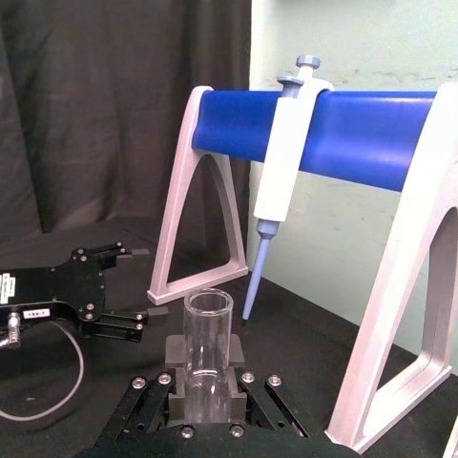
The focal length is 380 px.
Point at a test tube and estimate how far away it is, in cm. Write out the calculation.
Location: (208, 352)
Edge pixels: (183, 356), (229, 356)
Span in the image = 229 - 183 = 46 px
Real span ≈ 1.8 cm
Depth = focal length × real span / span in the image = 380 × 1.8 / 46 = 14.9 cm
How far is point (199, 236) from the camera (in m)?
0.931
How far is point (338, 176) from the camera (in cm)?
30.2
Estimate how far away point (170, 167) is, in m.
0.822
